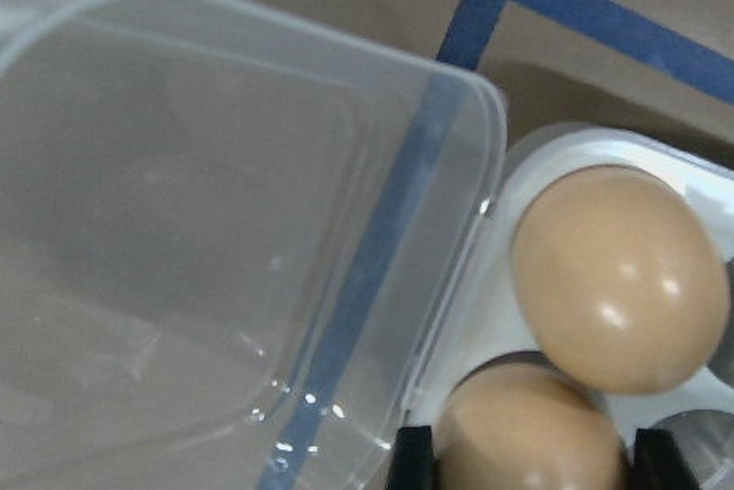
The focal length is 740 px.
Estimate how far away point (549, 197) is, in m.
0.150
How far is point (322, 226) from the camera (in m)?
0.182
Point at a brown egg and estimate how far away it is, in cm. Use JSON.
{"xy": [618, 268], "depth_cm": 13.7}
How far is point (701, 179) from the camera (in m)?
0.158
